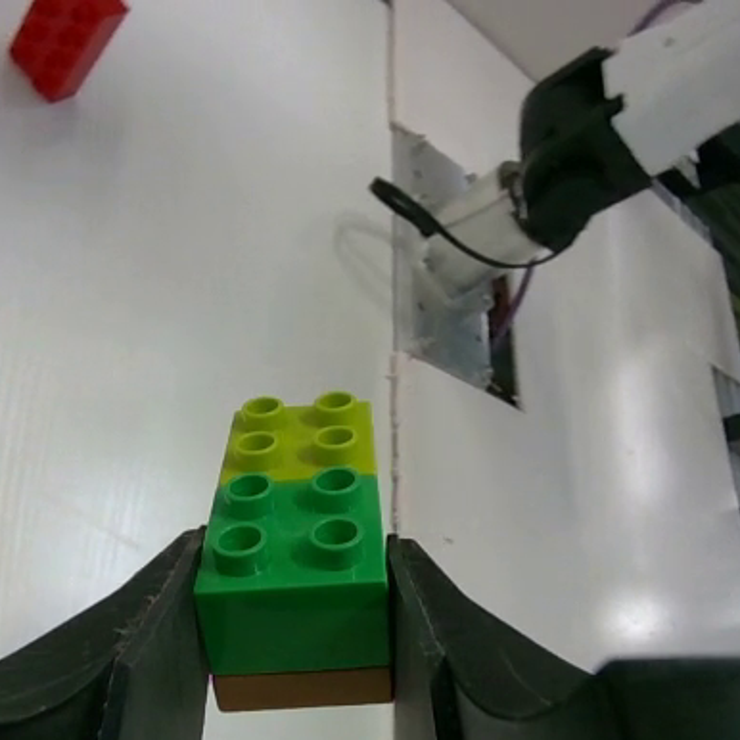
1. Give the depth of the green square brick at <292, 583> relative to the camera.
12.1 cm
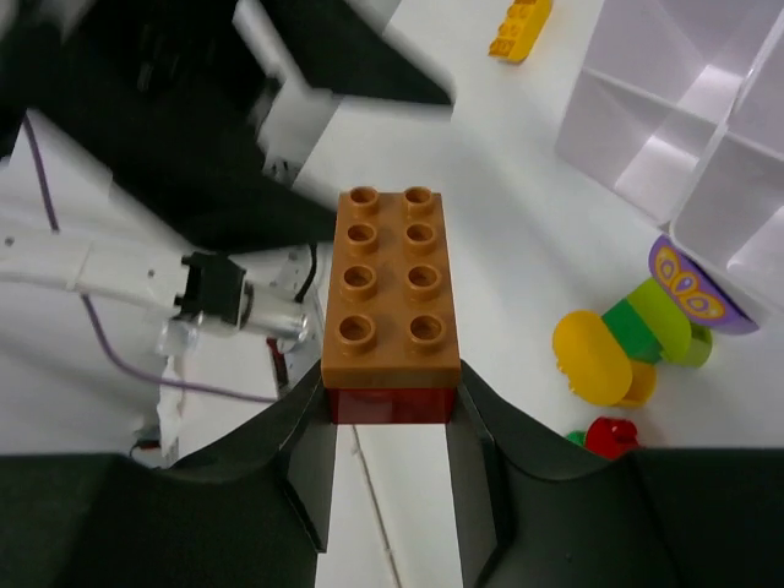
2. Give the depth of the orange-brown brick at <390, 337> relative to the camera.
11.4 cm
